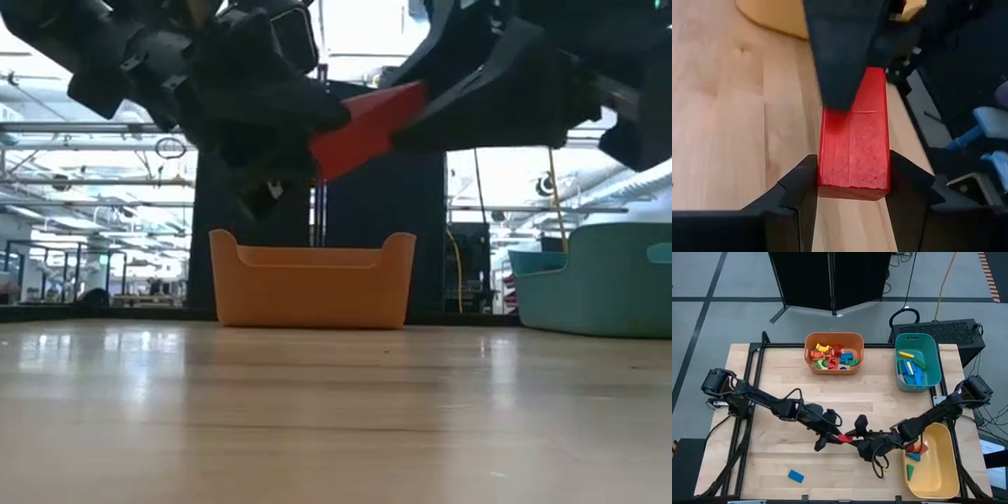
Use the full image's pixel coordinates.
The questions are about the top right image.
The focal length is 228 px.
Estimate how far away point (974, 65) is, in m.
1.884
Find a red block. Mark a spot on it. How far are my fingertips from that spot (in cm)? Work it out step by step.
Where the fingertips would meet: pixel (844, 168), depth ≈ 11.0 cm
Red block: pixel (853, 142), depth ≈ 8.9 cm
Forward = object depth - fingertip depth = 8.9 - 11.0 = -2.1 cm
Right of the fingertips ≈ 0.2 cm
Down from the fingertips ≈ -1.3 cm
Total distance = √(forward² + right² + down²) = √((-2.1)² + 0.2² + (-1.3)²) = 2.5 cm
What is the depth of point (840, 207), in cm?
21.7
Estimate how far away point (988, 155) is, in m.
0.809
